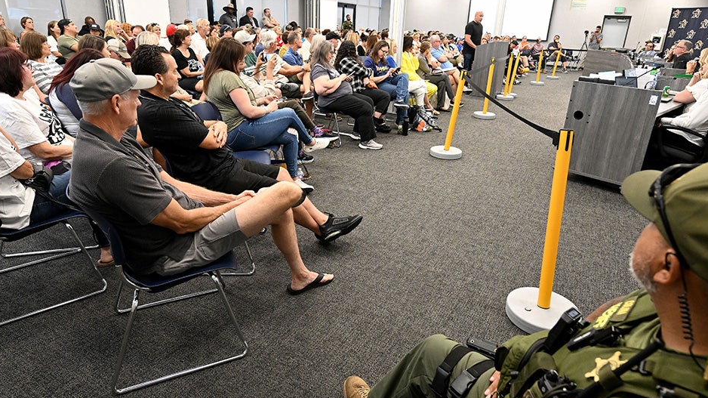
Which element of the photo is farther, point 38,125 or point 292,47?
point 292,47

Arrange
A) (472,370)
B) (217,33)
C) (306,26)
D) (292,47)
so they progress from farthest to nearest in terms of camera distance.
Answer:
(306,26) > (217,33) > (292,47) > (472,370)

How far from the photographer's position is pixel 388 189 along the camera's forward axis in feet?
11.6

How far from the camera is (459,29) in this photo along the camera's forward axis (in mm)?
18989

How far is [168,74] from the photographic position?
2.14m

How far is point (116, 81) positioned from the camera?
1536 mm

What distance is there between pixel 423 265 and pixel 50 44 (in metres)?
6.47

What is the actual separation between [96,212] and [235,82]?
1.60 meters

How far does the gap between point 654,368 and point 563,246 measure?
2198mm

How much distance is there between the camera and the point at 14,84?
7.46 feet

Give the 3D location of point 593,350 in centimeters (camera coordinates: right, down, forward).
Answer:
(49, 31, 84)

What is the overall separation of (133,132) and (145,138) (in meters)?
0.48

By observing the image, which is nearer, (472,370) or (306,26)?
(472,370)

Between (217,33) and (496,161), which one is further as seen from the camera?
(217,33)

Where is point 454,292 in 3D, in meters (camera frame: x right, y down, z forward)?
(0.54, 0.49, 2.24)

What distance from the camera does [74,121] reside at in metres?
2.76

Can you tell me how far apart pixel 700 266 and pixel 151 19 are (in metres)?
11.1

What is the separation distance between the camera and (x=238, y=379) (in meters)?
1.75

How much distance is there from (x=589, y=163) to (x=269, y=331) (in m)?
3.11

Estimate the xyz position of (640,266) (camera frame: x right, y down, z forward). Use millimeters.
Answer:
(518, 121, 740)

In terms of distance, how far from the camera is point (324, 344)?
1904mm

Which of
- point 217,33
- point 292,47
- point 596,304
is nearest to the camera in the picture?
point 596,304

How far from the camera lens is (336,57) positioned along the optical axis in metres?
5.19
